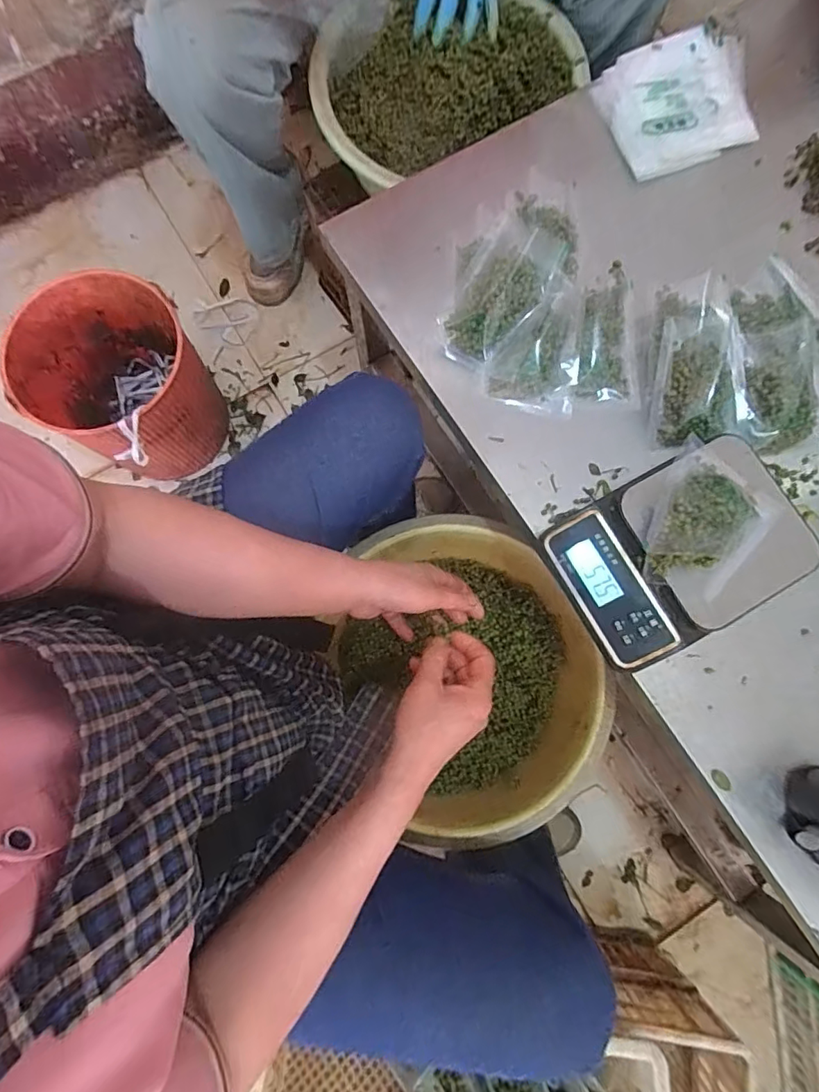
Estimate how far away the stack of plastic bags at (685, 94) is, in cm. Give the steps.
Edge pixels: (594, 104), (743, 47)
True span ≈ 18.6 cm
Span in the image = sqrt((743 - 594)^2 + (104 - 47)^2) = 160 px
Focal length ≈ 510 px
Depth = focal length * true span / span in the image = 510 * 18.6 / 160 = 59.3 cm
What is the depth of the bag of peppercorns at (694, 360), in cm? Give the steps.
Edge pixels: (685, 282), (685, 444)
True span ≈ 16.4 cm
Span in the image = 444 - 282 = 162 px
Depth = focal length * true span / span in the image = 510 * 16.4 / 162 = 51.6 cm
